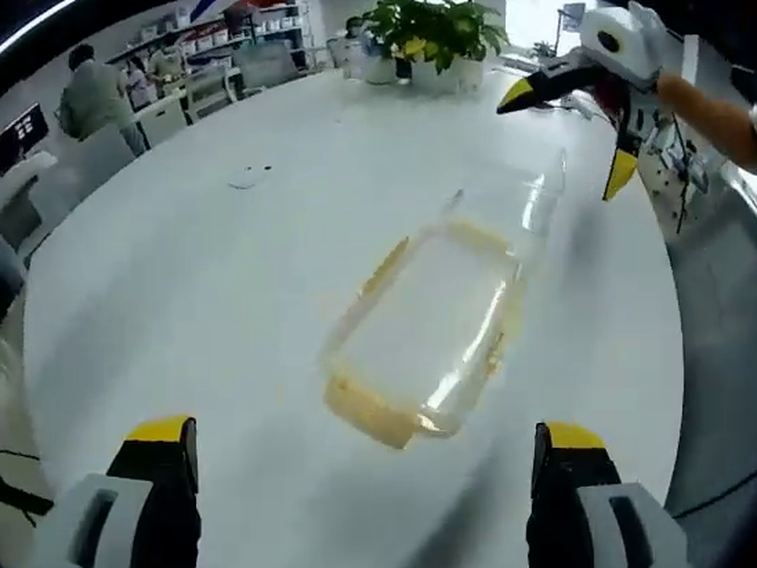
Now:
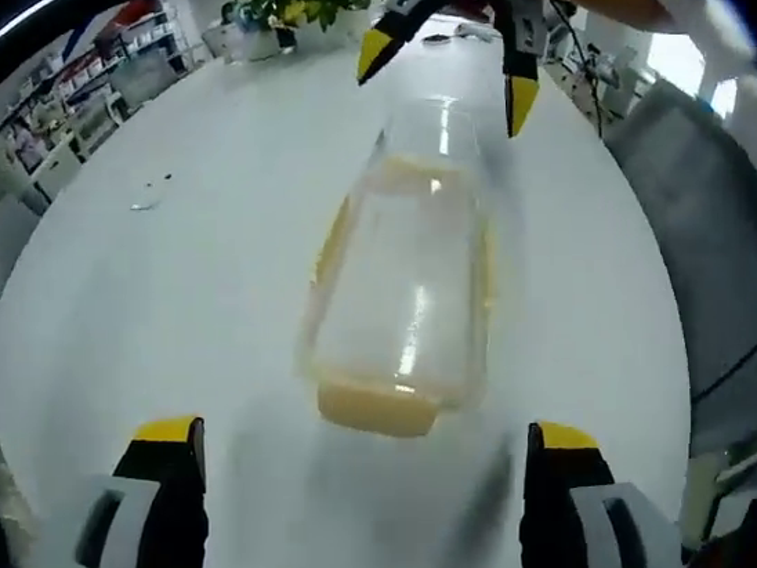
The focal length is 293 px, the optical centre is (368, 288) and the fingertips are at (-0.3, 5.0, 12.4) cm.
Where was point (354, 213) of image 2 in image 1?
[410, 252]
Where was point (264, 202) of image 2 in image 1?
[344, 219]
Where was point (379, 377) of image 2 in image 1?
[385, 387]
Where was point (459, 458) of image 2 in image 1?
[437, 482]
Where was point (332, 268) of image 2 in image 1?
[377, 291]
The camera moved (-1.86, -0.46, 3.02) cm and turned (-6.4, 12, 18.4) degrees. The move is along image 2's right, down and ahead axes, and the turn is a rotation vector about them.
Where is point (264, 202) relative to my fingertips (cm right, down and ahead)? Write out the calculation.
In image 1: (344, 219)
Lens distortion: too large to triangulate
Depth by eye ≈ 24.5 cm
Right of the camera ≈ -9.4 cm
Down from the camera ≈ -7.8 cm
Offset = (right, down, depth) - fingertips = (-9.4, -7.8, 24.5) - (-0.3, 5.0, 12.4) = (-9.1, -12.8, 12.1) cm
Between the fingers? no
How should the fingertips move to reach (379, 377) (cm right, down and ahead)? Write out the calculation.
In image 1: (385, 387)
Lens distortion: small
Corrected for the turn = (385, 387) rotated by (6.4, -12, -18.4) degrees = (349, 352)
Shift in x = 349 - 379 = -30 px
Pixels from centre = 349 - 368 = -19 px
Depth = (focal length * move right - pixels from centre * move ahead) / shift = (293 * (-1.86) - (-19) * 3.02) / (-30) = (-544.98 - (-57.38)) / (-30) = -487.6 / (-30) = 16.3 cm
Right of the camera ≈ 0.7 cm
Down from the camera ≈ 5.1 cm
Offset = (right, down, depth) - fingertips = (0.7, 5.1, 16.3) - (-0.3, 5.0, 12.4) = (1.0, 0.1, 3.9) cm
Between the fingers? no
